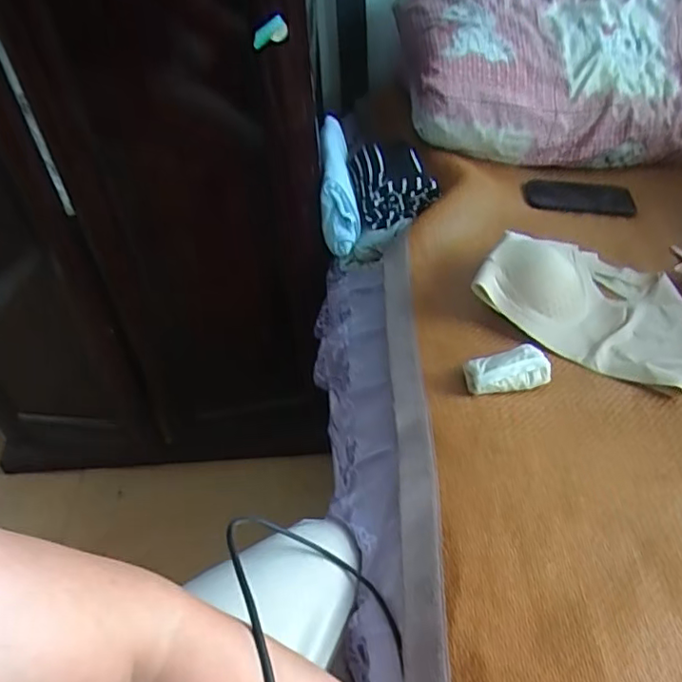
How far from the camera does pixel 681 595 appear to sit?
1.607ft

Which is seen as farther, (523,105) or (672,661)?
(523,105)

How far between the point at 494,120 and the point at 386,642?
2.705ft

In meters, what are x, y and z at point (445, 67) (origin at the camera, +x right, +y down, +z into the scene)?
(0.172, -0.447, 0.989)

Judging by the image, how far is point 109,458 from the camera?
1255mm

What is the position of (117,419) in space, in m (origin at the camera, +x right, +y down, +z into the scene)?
(-0.448, 0.161, 1.200)

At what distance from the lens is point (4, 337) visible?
3.685 feet

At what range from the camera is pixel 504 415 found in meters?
0.654

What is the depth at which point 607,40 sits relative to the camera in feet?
3.417

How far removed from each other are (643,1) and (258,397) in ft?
3.371

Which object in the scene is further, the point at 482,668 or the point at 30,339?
the point at 30,339

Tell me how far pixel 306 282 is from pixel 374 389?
37.3 cm

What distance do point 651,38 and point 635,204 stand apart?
13.39 inches

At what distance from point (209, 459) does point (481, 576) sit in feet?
2.867

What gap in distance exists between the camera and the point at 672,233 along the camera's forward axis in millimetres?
939

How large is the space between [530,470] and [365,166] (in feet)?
2.156

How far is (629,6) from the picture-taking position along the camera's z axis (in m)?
1.089

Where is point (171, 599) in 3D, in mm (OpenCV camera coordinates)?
(-88, 136, 308)

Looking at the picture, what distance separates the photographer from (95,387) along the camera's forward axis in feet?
3.867

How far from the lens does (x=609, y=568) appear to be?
0.511m

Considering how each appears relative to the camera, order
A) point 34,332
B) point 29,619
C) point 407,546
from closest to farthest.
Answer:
1. point 29,619
2. point 407,546
3. point 34,332

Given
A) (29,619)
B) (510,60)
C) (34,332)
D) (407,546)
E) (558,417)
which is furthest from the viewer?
(34,332)
